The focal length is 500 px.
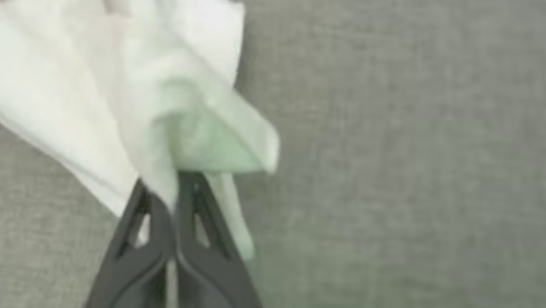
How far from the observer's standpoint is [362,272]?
0.440 ft

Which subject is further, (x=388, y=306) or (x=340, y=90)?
(x=340, y=90)

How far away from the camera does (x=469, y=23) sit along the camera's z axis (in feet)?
0.55

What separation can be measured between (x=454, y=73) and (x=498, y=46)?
0.057 feet

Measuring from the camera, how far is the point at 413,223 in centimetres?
14.0

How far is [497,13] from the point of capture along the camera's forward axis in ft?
0.56

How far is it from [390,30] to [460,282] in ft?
0.25

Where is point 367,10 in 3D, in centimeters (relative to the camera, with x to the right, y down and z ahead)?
(2.9, -4.6, 16.6)

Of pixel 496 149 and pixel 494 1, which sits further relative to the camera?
pixel 494 1

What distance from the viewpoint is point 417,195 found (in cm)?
14.3

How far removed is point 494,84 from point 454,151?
0.086ft

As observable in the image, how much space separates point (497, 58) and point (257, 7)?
0.07m

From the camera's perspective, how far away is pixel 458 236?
0.460 feet

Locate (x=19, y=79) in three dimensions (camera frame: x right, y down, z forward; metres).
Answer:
(-0.064, -0.019, 0.116)

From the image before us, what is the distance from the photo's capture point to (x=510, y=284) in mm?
137

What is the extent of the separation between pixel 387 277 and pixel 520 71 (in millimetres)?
76

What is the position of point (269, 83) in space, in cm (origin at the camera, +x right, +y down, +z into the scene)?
(-0.1, -2.1, 15.1)

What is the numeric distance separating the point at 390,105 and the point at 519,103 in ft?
0.12

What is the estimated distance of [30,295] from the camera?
120 mm

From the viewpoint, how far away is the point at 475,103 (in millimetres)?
156
